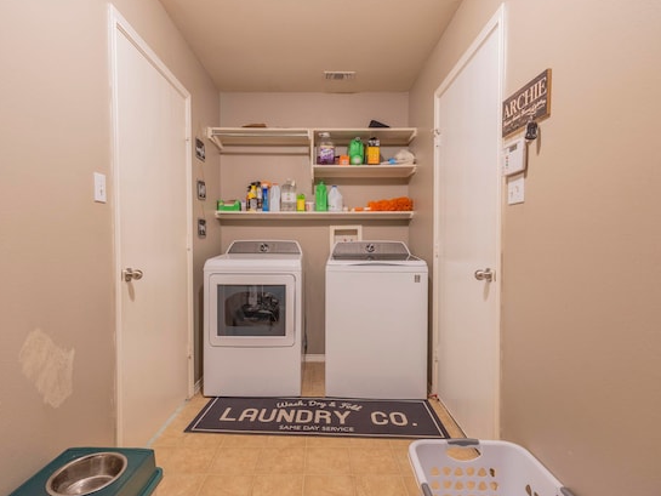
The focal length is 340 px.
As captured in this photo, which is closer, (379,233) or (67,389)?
(67,389)

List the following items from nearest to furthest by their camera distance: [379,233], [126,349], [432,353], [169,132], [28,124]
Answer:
[28,124], [126,349], [169,132], [432,353], [379,233]

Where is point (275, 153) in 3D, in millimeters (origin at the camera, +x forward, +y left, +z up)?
(3085, 498, 856)

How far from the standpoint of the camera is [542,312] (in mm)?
1228

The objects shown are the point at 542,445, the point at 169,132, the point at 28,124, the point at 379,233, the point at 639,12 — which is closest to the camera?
the point at 639,12

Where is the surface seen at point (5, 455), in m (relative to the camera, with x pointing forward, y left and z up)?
(0.92, 0.91, -0.58)

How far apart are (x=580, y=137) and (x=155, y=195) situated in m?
1.90

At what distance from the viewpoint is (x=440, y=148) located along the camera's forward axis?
2.31m

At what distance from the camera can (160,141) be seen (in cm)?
194

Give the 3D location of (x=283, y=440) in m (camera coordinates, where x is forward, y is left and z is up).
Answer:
(1.88, 0.26, -1.07)

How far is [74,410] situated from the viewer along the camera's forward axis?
1.22 meters

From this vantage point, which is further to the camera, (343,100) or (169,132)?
(343,100)

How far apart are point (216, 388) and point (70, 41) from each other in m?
2.09

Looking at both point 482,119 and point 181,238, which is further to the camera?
point 181,238

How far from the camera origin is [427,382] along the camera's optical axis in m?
2.53

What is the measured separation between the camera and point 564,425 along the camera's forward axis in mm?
1112

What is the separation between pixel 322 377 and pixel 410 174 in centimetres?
187

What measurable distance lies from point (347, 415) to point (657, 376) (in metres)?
1.68

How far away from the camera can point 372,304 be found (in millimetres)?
2352

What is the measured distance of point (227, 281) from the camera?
235 cm

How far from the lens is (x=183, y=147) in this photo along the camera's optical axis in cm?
228

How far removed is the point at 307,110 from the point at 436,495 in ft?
9.46

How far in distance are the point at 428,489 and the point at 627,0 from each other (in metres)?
1.44
